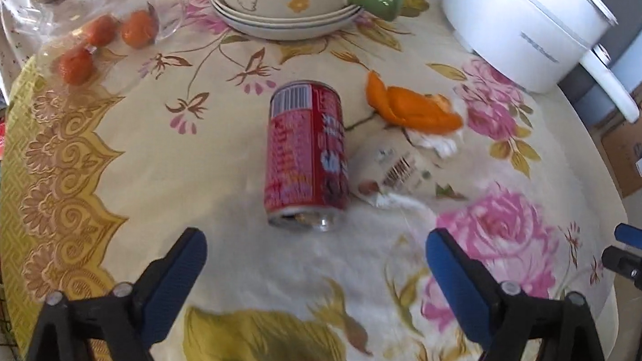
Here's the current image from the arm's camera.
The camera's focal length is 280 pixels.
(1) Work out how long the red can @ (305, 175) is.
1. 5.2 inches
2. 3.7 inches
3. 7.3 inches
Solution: 2.
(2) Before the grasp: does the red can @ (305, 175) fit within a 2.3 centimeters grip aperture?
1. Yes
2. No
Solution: 2.
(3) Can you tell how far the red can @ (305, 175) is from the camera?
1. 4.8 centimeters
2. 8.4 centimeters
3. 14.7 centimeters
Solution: 3.
